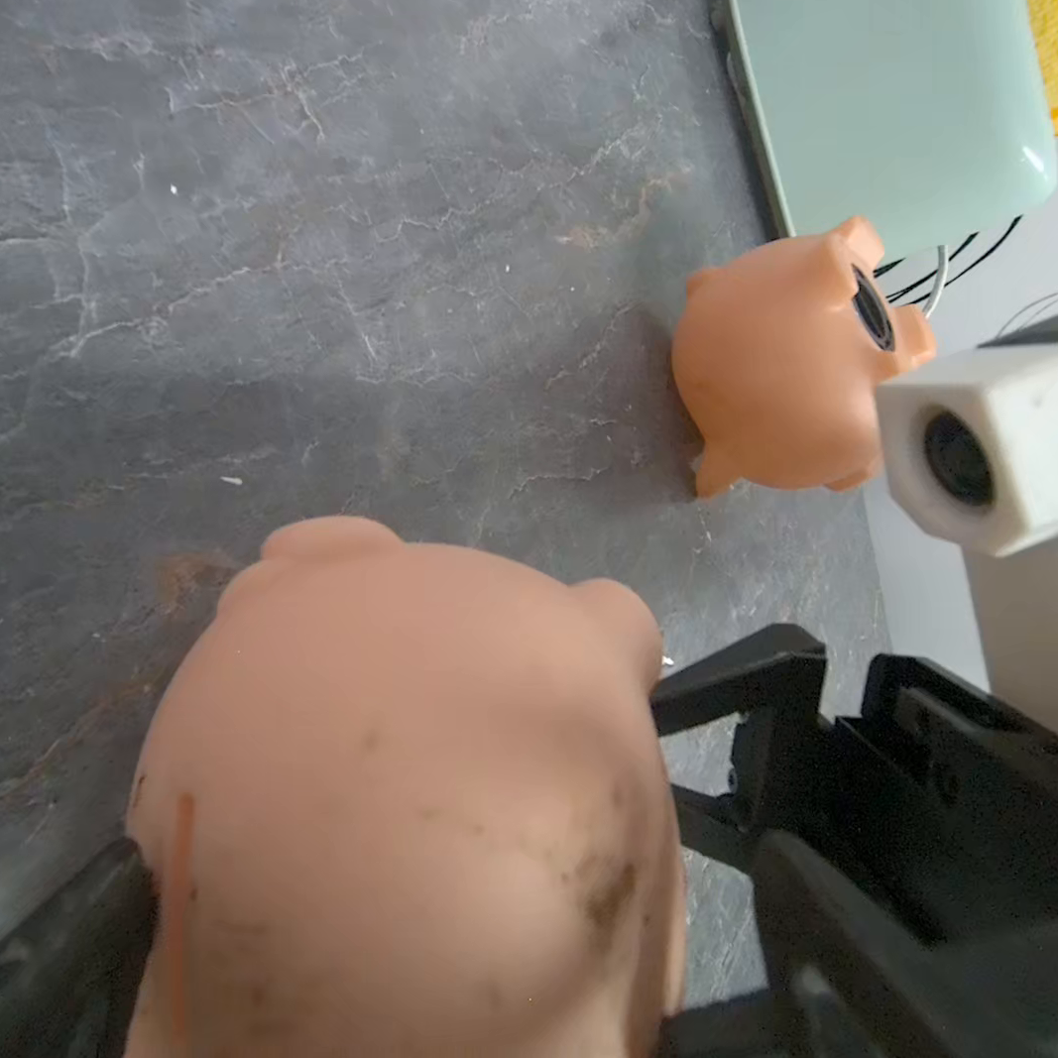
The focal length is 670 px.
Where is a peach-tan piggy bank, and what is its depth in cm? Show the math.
Location: (789, 336)
Edges: (781, 240), (829, 487)
Apparent size = √((829 - 781)² + (487 - 240)²) = 252 px
Actual size ≈ 11.1 cm
Depth = focal length × actual size / apparent size = 670 × 11.1 / 252 = 29.5 cm
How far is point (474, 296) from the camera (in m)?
0.25
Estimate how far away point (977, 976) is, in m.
0.09
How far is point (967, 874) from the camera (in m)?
0.14
